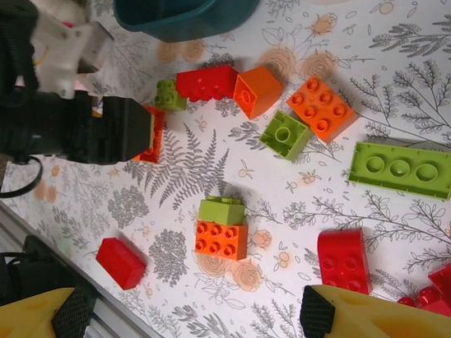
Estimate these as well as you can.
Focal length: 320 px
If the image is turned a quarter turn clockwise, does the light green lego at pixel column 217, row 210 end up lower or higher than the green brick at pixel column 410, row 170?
higher

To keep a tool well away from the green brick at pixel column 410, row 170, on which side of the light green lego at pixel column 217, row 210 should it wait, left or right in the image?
left

